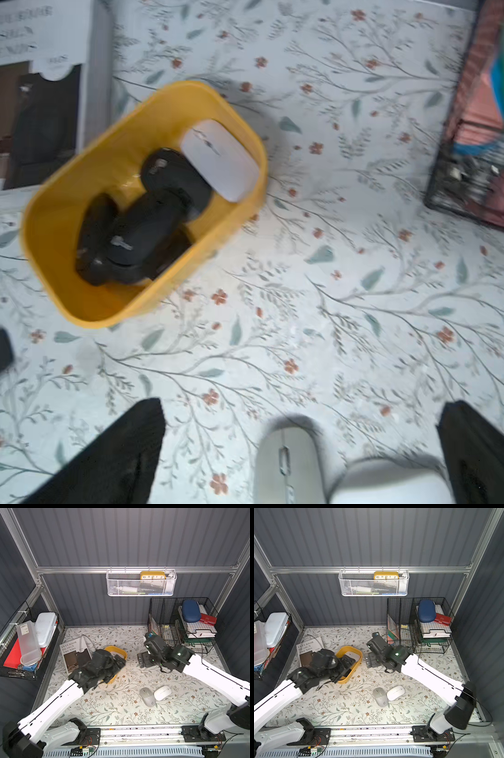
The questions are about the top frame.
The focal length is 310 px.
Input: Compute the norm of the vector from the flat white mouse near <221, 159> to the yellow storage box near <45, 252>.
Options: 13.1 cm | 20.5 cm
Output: 20.5 cm
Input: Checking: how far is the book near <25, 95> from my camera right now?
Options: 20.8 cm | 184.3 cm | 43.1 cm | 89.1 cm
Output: 43.1 cm
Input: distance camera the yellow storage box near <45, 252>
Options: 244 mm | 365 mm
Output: 365 mm
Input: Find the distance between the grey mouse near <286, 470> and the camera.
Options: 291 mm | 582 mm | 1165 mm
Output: 291 mm
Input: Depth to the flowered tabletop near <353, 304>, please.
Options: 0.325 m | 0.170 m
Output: 0.325 m
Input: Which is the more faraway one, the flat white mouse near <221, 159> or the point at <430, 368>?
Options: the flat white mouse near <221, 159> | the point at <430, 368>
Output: the flat white mouse near <221, 159>
